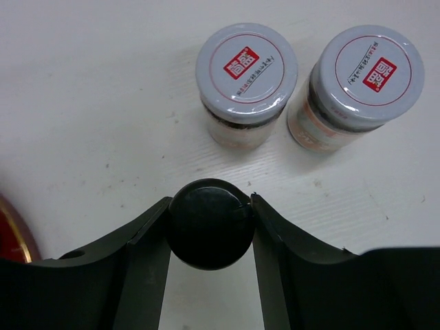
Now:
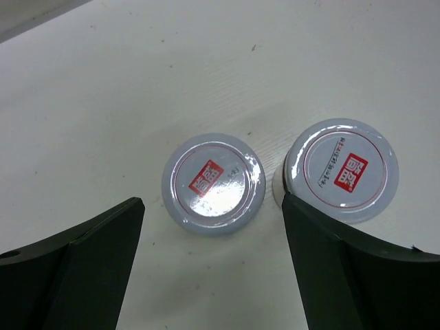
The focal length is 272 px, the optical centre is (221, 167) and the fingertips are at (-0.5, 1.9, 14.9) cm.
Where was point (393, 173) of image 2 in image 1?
[419, 80]
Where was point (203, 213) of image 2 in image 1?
[235, 94]
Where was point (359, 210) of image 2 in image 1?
[384, 109]
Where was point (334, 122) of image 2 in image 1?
[369, 27]
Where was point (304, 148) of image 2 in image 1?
[338, 48]
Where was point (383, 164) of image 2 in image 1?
[410, 71]
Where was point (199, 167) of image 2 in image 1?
[235, 52]
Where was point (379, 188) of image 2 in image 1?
[404, 90]
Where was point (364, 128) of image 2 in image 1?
[397, 37]
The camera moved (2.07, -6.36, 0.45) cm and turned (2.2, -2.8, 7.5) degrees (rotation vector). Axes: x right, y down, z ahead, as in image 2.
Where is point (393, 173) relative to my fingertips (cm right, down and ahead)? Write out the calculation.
Same point in image 1: (419, 80)
Lens distortion: small
Without the rotation = (419, 80) rotated by (-2.2, 2.8, -7.5) degrees = (424, 62)
Parallax in y = 62 − 173 = -111 px
Pixels from centre = 62 − 167 = -105 px
Depth = (focal length × move down − pixels from centre × move ahead) / parallax = (272 × (-6.36) − (-105) × 0.45) / (-111) = (-1729.92 − (-47.25)) / (-111) = -1682.67 / (-111) = 15.2 cm
Right of the camera ≈ 9.8 cm
Down from the camera ≈ 0.3 cm
From the fingertips = (right, down, depth) − fingertips = (9.8, 0.3, 15.2) − (-0.5, 1.9, 14.9) = (10.3, -1.6, 0.3) cm
Would closing now pinch that exact spot? no
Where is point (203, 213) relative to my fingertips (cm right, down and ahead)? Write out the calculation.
Same point in image 1: (235, 94)
Lens distortion: small
Without the rotation = (235, 94) rotated by (-2.2, 2.8, -7.5) degrees = (239, 103)
Parallax in y = 103 − 213 = -110 px
Pixels from centre = 103 − 167 = -64 px
Depth = (focal length × move down − pixels from centre × move ahead) / parallax = (272 × (-6.36) − (-64) × 0.45) / (-110) = (-1729.92 − (-28.8)) / (-110) = -1701.12 / (-110) = 15.5 cm
Right of the camera = (x − centre x) × depth / focal length = (203 − 221) × 15.5 / 272 = -1.0 cm
Down from the camera = (y − centre y) × depth / focal length = (213 − 167) × 15.5 / 272 = 2.6 cm
From the fingertips = (right, down, depth) − fingertips = (-1.0, 2.6, 15.5) − (-0.5, 1.9, 14.9) = (-0.5, 0.7, 0.6) cm
Would closing now pinch that exact spot? yes
